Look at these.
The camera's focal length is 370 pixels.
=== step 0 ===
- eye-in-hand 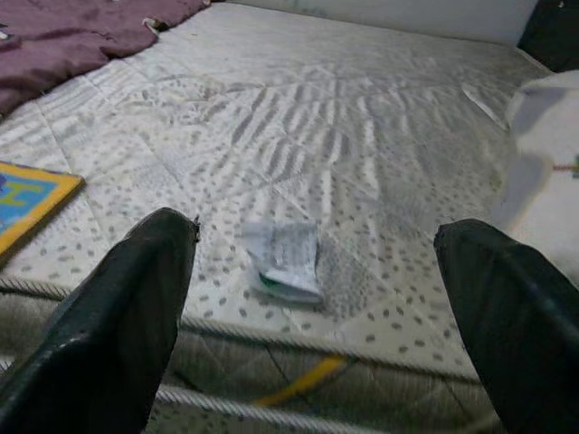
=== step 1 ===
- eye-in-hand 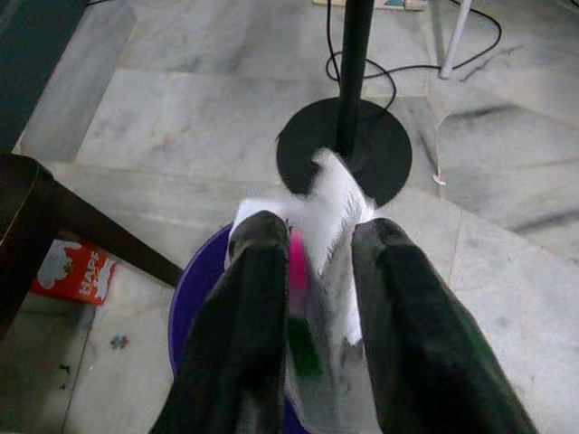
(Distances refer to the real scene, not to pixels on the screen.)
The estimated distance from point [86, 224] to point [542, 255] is 78.0 cm.
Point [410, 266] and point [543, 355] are 75.7 cm apart.
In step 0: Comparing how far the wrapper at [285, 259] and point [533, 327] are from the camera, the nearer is point [533, 327].
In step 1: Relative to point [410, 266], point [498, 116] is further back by 75.0 cm.
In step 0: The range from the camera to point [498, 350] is 7.5 cm.
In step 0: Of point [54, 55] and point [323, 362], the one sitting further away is point [54, 55].
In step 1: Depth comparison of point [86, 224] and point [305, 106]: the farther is point [305, 106].
